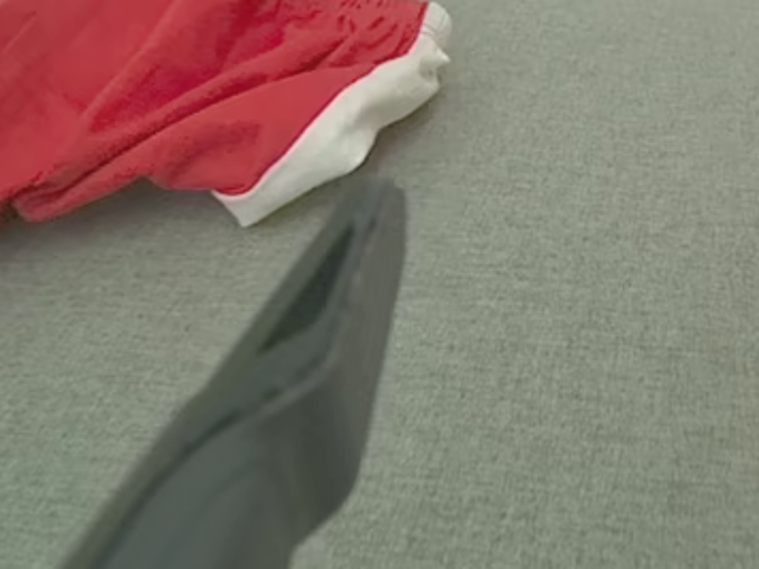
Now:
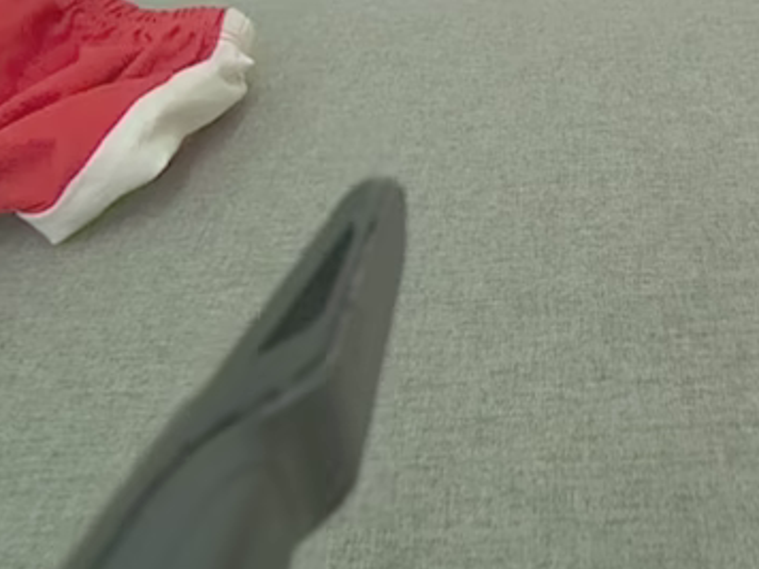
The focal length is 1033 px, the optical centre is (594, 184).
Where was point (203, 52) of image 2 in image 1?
[404, 45]
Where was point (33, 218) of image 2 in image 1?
[227, 199]
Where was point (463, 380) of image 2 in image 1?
[656, 436]
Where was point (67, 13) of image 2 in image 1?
out of view
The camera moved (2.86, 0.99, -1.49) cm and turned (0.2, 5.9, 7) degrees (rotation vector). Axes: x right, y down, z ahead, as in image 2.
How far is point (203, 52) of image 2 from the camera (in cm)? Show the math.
In image 1: (404, 45)
Lens distortion: small
With the camera's turn undone = (404, 45) rotated by (-0.2, -5.9, -7) degrees = (276, 77)
Shift in x = 276 - 203 = 73 px
Pixels from centre = 276 - 594 = -318 px
Depth = (focal length * move right - pixels from centre * move ahead) / shift = (1033 * 2.86 - (-318) * (-1.49)) / 73 = (2954.38 - 473.82) / 73 = 2480.56 / 73 = 34.0 cm
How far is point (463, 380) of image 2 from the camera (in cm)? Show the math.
In image 1: (656, 436)
Lens distortion: small
With the camera's turn undone = (656, 436) rotated by (-0.2, -5.9, -7) degrees = (580, 436)
Shift in x = 580 - 463 = 117 px
Pixels from centre = 580 - 594 = -14 px
Depth = (focal length * move right - pixels from centre * move ahead) / shift = (1033 * 2.86 - (-14) * (-1.49)) / 117 = (2954.38 - 20.86) / 117 = 2933.52 / 117 = 25.1 cm
